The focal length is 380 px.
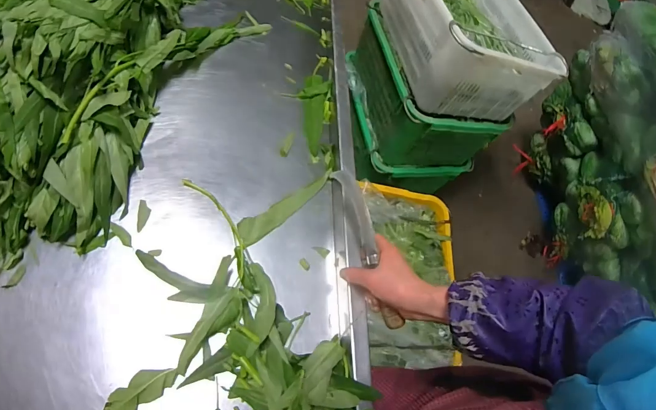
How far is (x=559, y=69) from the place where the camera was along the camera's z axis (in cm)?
87.1

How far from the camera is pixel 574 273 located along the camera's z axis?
1352 millimetres

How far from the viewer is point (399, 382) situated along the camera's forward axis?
23.13 inches

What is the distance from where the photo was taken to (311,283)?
0.49 meters

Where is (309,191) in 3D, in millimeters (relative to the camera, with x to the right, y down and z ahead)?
(-26, -19, 540)

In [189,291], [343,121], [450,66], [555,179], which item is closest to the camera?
[189,291]

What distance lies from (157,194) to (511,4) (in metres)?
1.18

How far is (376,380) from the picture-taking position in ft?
2.06

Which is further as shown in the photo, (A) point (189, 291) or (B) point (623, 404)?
(A) point (189, 291)

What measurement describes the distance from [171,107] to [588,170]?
4.760 ft

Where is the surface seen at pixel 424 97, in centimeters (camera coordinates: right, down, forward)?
(26.7, -29.5, 99.7)

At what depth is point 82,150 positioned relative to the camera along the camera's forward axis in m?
0.40

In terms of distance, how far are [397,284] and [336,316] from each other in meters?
0.11

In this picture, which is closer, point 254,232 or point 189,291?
point 189,291

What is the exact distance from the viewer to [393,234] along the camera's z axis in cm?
114.0

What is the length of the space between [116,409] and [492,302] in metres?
0.42

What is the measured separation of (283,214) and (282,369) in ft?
0.68

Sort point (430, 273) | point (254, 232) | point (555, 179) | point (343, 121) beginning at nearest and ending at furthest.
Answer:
point (254, 232)
point (343, 121)
point (430, 273)
point (555, 179)

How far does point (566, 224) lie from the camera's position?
4.536ft

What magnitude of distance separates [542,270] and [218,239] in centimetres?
153.6

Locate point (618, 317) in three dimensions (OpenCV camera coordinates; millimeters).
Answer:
(247, 107, 246)

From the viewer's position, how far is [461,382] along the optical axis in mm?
486
